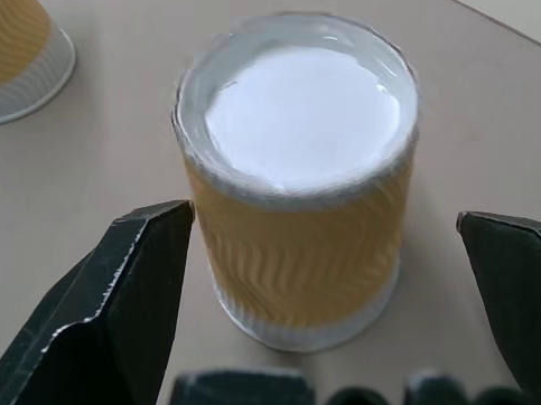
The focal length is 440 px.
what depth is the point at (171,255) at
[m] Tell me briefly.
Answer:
Depth: 0.087 m.
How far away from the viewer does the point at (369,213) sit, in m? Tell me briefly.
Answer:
Looks like 0.096 m.
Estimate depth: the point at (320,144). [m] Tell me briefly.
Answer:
Approximately 0.093 m.
